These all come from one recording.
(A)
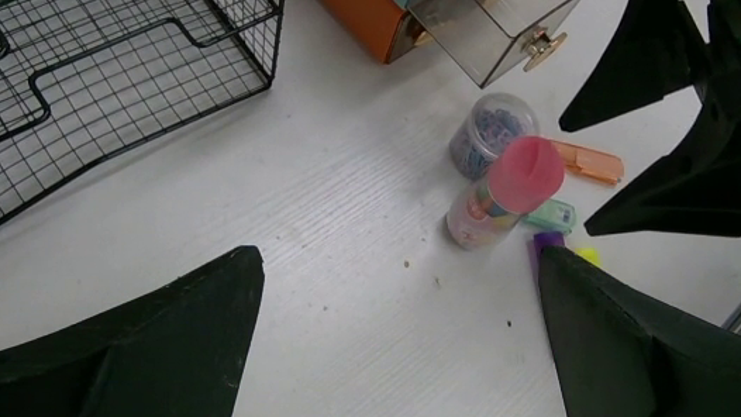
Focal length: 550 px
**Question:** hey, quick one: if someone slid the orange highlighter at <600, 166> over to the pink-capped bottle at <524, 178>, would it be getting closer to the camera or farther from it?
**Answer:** closer

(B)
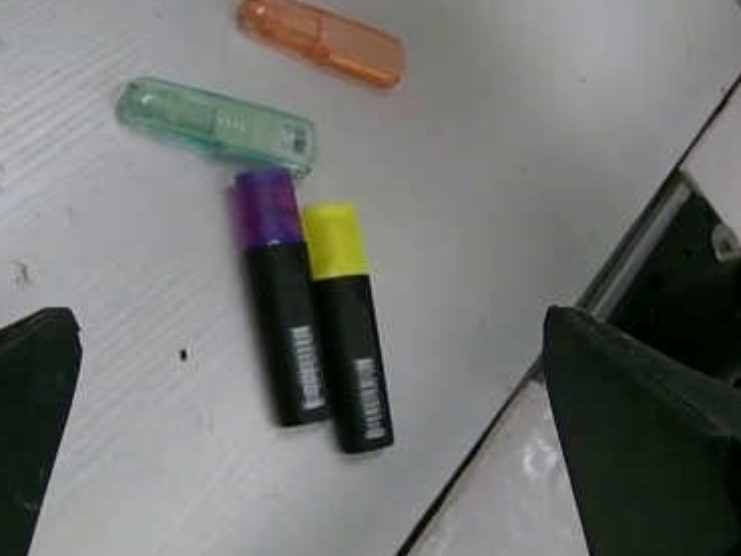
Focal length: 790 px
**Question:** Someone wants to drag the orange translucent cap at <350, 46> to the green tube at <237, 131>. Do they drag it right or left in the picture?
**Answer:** left

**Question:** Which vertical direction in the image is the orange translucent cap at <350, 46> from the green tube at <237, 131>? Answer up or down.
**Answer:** up

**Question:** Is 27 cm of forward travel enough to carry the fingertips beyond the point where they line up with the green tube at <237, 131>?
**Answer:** yes

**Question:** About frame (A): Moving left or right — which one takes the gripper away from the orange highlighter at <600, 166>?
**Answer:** left

